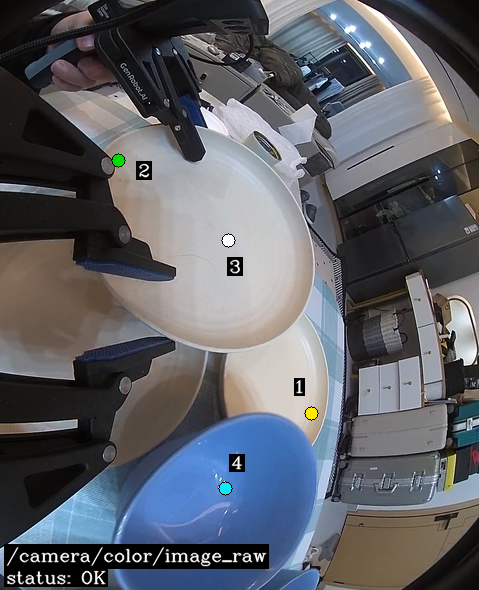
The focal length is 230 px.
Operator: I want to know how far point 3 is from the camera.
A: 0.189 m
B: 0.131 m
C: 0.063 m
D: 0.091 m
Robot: A: 0.189 m
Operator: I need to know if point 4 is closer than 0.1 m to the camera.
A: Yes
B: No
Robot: B: No
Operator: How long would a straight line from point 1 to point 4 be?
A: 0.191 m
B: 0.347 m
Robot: A: 0.191 m
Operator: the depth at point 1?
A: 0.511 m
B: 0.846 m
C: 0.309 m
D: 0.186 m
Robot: C: 0.309 m
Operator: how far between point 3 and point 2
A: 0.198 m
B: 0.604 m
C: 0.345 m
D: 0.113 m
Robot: D: 0.113 m
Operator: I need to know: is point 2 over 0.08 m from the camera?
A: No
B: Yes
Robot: B: Yes
